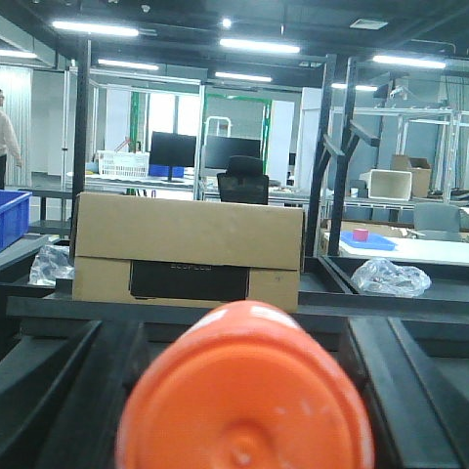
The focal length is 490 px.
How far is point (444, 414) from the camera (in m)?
0.077
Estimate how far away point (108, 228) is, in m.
0.955
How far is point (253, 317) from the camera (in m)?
0.093
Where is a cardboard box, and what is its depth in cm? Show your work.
Location: (148, 251)
Edge pixels: (75, 245), (300, 261)
Apparent span = sqrt((300 - 75)^2 + (261 - 245)^2) = 226 px
True span: about 44.7 cm
Distance from the camera = focal length * true span / apparent span = 490 * 44.7 / 226 = 96.9 cm
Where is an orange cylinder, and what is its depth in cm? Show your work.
Location: (243, 395)
Edge pixels: (136, 384), (353, 384)
Apparent span = 353 - 136 = 217 px
True span: about 3.7 cm
Distance from the camera = focal length * true span / apparent span = 490 * 3.7 / 217 = 8.4 cm
